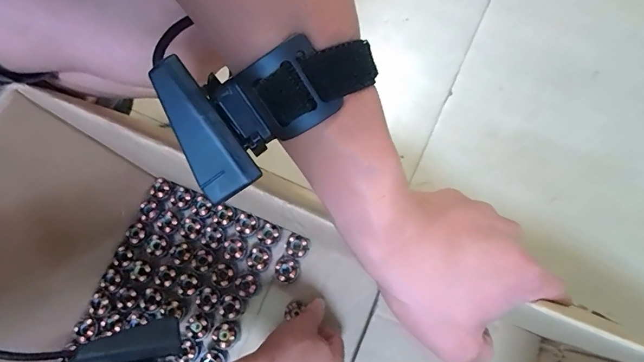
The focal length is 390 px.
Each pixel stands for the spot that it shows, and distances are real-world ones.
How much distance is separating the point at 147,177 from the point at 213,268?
14.3 centimetres

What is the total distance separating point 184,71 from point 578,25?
0.605m

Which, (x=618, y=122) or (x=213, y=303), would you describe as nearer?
(x=213, y=303)

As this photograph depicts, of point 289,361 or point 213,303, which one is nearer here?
point 289,361

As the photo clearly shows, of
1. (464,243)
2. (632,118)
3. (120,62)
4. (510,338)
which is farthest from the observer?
(632,118)

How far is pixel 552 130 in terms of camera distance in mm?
574

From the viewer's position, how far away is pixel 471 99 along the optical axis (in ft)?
2.023

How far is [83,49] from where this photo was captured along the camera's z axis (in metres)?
0.233

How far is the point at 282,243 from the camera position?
48.7 cm

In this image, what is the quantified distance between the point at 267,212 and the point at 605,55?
53.7cm

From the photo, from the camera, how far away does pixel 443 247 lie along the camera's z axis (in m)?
0.199

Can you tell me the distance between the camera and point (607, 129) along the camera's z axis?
561mm

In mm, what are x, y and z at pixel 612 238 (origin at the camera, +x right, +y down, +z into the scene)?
(389, 77, 518)

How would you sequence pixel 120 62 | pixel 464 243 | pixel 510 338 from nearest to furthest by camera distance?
pixel 464 243 → pixel 120 62 → pixel 510 338

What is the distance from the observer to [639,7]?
1.825 feet

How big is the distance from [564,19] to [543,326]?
43.1cm

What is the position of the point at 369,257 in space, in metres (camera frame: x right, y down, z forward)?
(0.024, 0.039, 0.197)

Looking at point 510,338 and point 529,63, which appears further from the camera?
point 529,63

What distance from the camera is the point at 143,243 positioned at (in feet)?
1.569

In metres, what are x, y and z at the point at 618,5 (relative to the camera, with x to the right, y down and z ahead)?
(0.427, -0.252, 0.557)

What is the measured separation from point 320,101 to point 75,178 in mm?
351

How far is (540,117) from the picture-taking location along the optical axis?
58.2 cm

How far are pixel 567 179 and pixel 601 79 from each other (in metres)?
0.157
